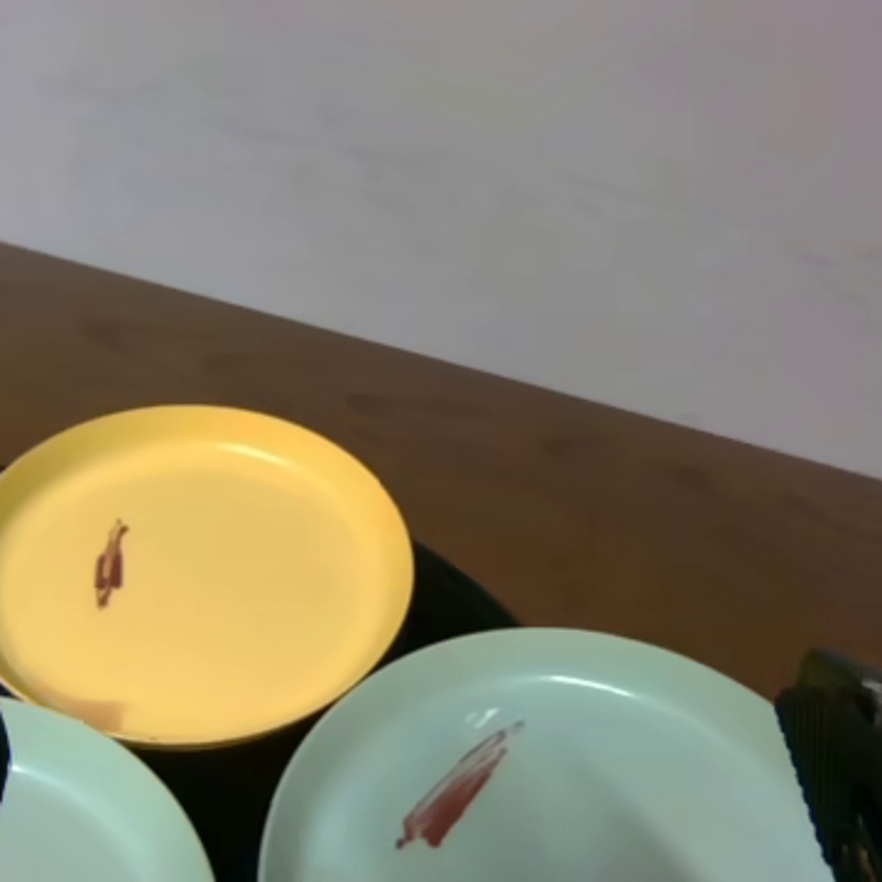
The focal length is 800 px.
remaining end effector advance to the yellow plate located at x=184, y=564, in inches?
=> Approximately 8.6 in.
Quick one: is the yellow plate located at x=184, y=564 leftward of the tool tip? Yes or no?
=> Yes.
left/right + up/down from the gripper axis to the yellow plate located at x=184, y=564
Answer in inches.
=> Left 3.3 in, then down 4.8 in.
